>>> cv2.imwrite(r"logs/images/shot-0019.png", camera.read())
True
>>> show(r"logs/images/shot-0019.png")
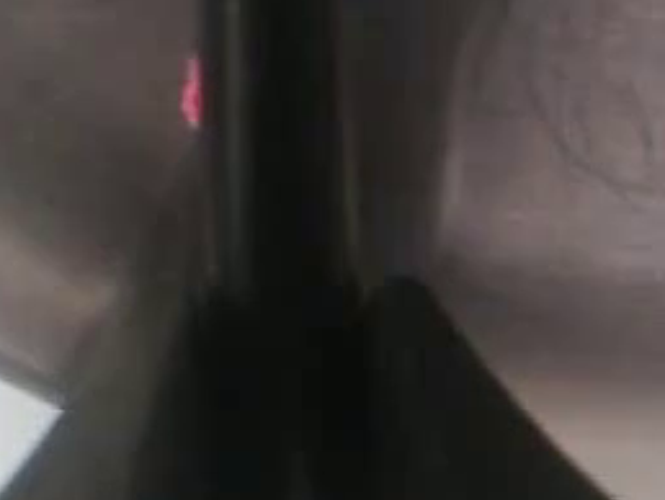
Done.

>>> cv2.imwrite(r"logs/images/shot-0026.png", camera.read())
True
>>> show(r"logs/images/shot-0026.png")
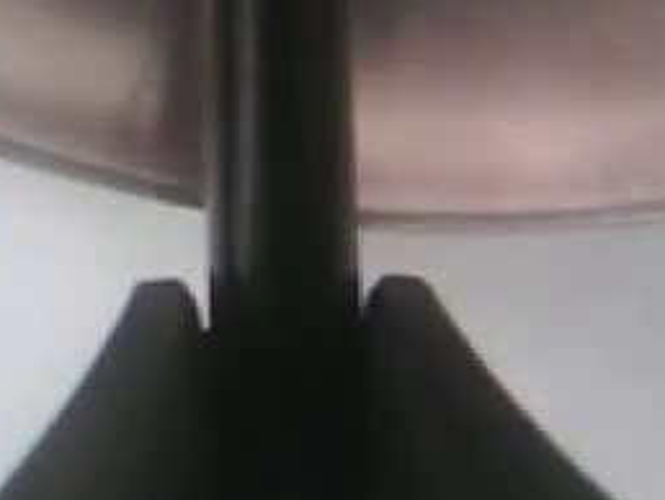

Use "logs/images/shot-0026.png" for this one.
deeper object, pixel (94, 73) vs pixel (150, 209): pixel (150, 209)
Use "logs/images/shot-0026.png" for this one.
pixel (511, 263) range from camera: 0.174 m
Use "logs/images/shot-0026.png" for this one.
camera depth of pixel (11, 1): 0.143 m
